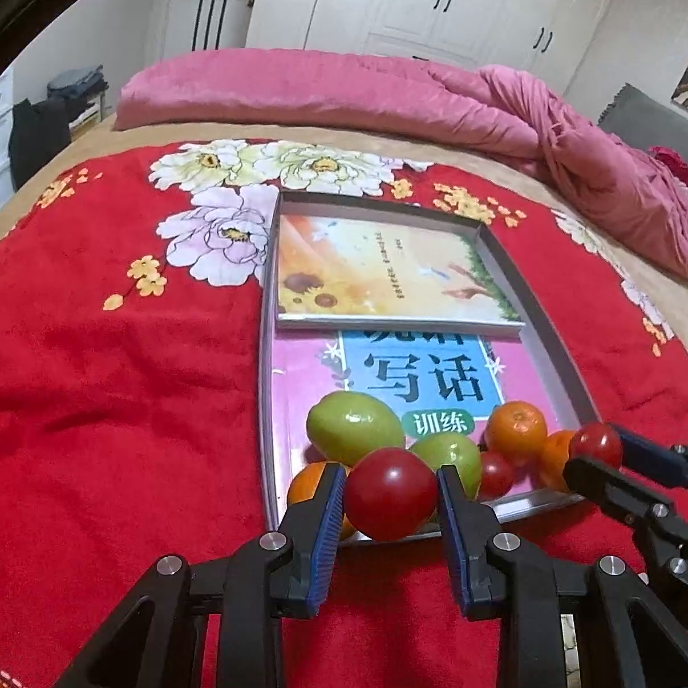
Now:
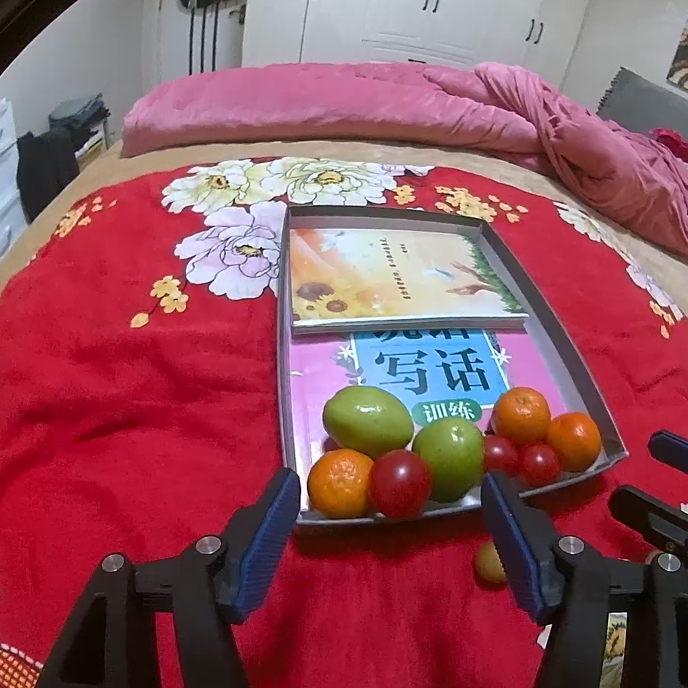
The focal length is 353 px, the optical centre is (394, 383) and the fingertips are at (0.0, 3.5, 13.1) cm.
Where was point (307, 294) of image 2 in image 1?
[294, 285]
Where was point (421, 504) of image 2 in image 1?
[415, 528]
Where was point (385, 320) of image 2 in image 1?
[376, 320]
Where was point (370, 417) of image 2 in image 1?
[360, 427]
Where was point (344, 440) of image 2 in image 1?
[329, 451]
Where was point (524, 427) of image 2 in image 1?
[521, 445]
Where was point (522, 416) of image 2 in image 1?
[520, 433]
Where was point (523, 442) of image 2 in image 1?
[518, 459]
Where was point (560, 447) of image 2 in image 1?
[554, 466]
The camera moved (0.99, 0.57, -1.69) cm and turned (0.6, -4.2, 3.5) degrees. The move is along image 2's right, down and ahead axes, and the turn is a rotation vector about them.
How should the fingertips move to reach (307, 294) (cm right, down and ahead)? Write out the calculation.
Same point in image 1: (294, 285)
Lens distortion: too large to triangulate
Depth by eye ≈ 26.4 cm
Right of the camera ≈ -6.8 cm
Down from the camera ≈ -7.0 cm
Offset = (right, down, depth) − fingertips = (-6.8, -7.0, 26.4) − (0.0, 3.5, 13.1) = (-6.8, -10.5, 13.3) cm
Between the fingers? no
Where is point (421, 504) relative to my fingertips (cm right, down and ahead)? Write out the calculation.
Same point in image 1: (415, 528)
Lens distortion: small
Corrected for the turn = (415, 528) rotated by (-0.6, 4.2, -3.5) degrees = (450, 531)
Disparity in x = 450 − 421 = 29 px
Pixels from centre = 450 − 394 = 56 px
Depth = (focal length × move right − pixels from centre × move ahead) ÷ disparity = (353 × 0.99 − 56 × (-1.69)) ÷ 29 = (349.47 − (-94.64)) ÷ 29 = 444.11 ÷ 29 = 15.3 cm
Right of the camera ≈ 1.3 cm
Down from the camera ≈ 5.4 cm
Offset = (right, down, depth) − fingertips = (1.3, 5.4, 15.3) − (0.0, 3.5, 13.1) = (1.3, 1.9, 2.2) cm
Between the fingers? no
